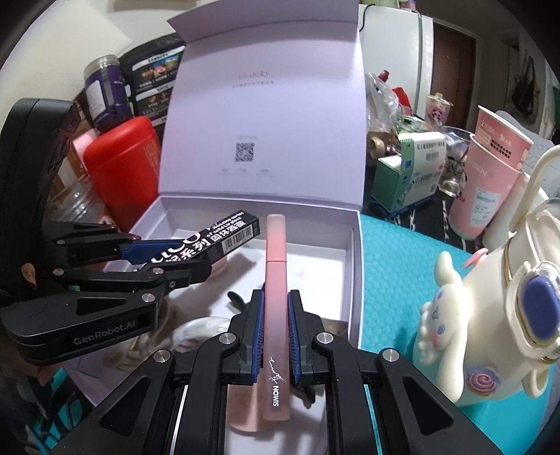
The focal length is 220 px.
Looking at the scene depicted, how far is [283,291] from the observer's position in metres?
0.118

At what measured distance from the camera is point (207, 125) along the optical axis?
0.195 m

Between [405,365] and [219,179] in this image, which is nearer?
[405,365]

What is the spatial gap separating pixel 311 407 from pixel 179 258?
0.148 metres

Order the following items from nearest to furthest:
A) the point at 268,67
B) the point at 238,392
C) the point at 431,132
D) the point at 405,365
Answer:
the point at 405,365 < the point at 238,392 < the point at 268,67 < the point at 431,132

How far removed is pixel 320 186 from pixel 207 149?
0.390 feet

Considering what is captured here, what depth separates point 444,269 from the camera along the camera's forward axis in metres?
0.104

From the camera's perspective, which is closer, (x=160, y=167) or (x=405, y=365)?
(x=405, y=365)

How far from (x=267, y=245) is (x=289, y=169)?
0.265 feet

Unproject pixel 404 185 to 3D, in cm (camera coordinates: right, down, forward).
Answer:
(15.6, -6.5, 22.2)

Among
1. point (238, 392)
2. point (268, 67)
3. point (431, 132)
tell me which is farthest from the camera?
point (431, 132)

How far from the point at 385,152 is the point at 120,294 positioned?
1.193ft

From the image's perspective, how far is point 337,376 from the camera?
0.056m

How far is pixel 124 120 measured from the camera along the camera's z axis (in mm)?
197

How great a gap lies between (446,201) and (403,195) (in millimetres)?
127

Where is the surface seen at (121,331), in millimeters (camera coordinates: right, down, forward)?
(-68, 41, 71)

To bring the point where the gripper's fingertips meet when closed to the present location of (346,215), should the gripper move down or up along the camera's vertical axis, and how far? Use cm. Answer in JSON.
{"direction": "up", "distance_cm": 5.7}

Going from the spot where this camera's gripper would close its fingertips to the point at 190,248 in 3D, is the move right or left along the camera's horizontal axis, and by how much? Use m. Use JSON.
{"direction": "left", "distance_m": 0.064}

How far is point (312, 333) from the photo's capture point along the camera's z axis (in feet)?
0.269

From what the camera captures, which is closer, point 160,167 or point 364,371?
point 364,371

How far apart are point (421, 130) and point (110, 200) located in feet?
1.513

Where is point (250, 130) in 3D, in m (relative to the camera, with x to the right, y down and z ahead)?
(-0.024, -0.103, 0.185)

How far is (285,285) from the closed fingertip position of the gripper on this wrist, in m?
0.014

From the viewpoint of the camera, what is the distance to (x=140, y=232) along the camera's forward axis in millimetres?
201

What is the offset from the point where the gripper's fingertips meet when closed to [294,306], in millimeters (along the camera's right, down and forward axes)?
(8, -4, -28)

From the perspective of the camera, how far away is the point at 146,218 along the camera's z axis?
20.8 centimetres

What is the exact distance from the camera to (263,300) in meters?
0.114
